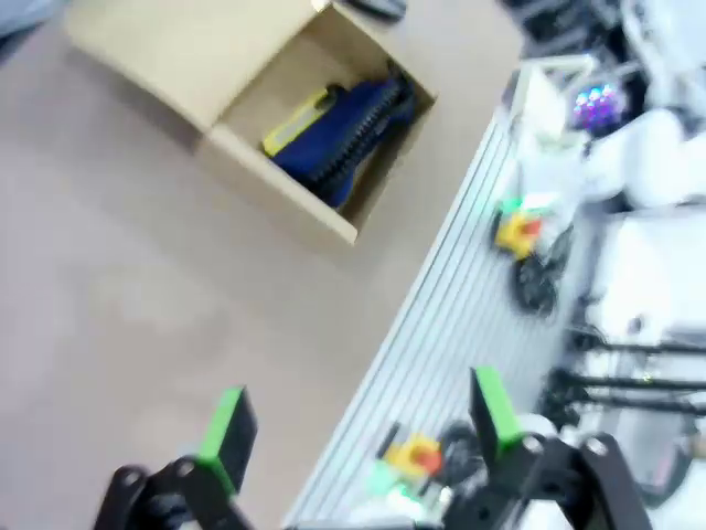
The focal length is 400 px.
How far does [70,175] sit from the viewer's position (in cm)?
32.6

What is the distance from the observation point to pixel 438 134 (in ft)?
1.921

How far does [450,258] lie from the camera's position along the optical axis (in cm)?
77.3

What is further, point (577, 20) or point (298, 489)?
point (577, 20)

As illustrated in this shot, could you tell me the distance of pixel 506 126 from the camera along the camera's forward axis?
89.0 cm

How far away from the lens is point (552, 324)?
972mm

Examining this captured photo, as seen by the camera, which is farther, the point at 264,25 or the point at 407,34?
the point at 407,34

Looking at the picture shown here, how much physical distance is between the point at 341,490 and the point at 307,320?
0.360 meters

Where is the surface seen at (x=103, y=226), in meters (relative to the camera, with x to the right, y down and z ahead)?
(-0.252, -0.044, 0.346)

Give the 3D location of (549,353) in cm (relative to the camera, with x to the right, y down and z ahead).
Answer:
(52.3, 22.2, 97.2)

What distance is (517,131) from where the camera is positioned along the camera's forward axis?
2.956 ft

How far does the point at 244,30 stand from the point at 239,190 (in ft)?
0.560

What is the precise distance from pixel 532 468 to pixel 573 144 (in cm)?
106.9

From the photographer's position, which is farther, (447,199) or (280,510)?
(447,199)

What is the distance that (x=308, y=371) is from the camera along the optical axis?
460 millimetres

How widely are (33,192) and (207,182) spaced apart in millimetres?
193

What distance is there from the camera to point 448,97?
0.602m

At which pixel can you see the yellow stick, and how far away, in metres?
[298,122], 0.462 metres
